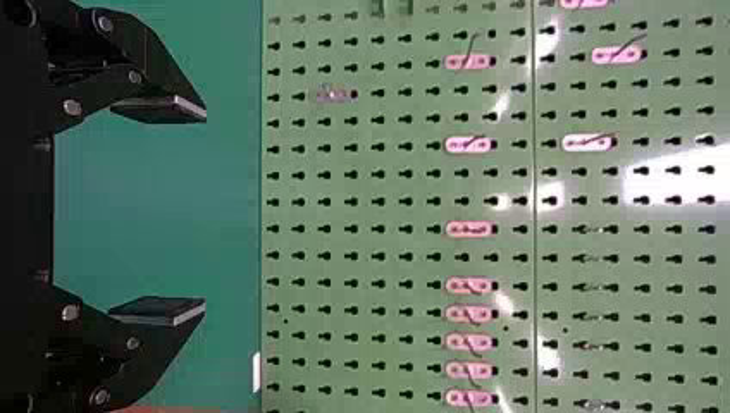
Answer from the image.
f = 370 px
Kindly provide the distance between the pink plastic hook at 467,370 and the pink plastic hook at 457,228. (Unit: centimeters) 24.3
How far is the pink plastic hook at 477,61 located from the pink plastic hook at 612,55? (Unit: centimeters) 21.7
